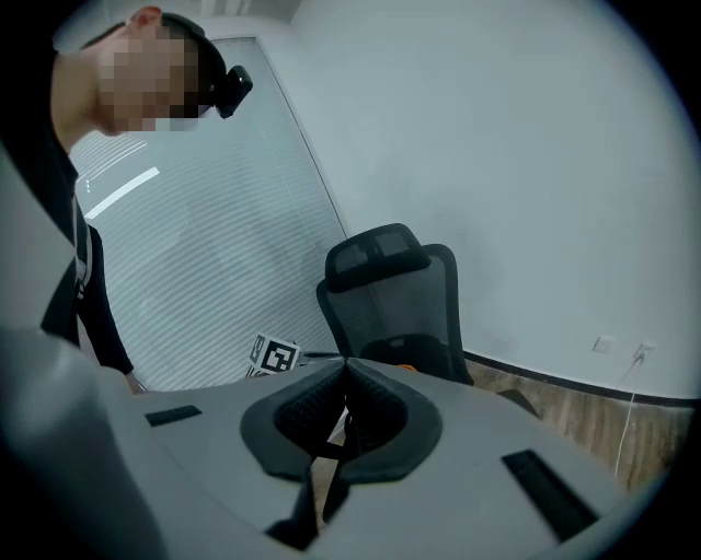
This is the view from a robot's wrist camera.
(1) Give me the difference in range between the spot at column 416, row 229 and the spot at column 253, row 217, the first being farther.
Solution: Around 5.8 in
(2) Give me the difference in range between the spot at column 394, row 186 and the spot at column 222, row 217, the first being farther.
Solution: Around 6.5 in
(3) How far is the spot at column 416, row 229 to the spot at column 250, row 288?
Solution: Around 27.7 in
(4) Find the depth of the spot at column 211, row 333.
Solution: Around 18.0 in
